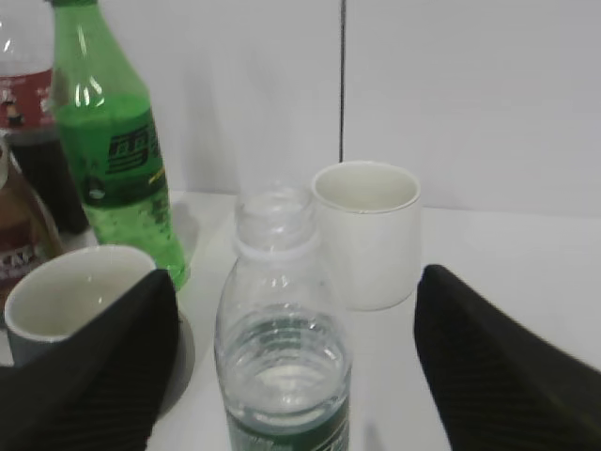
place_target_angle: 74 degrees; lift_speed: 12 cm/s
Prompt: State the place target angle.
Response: The place target angle is 74 degrees.

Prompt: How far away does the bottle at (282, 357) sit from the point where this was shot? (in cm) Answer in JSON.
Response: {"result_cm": 17.0}

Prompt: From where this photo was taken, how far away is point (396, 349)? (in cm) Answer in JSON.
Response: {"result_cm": 30.3}

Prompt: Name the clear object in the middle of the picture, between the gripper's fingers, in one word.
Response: Bottle

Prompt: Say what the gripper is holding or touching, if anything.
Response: Nothing

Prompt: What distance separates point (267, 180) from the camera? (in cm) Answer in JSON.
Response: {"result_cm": 47.7}

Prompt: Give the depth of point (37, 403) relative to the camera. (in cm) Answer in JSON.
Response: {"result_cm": 6.7}

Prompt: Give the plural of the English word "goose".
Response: Geese

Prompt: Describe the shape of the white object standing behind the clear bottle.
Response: It is a cylinder with a round top.

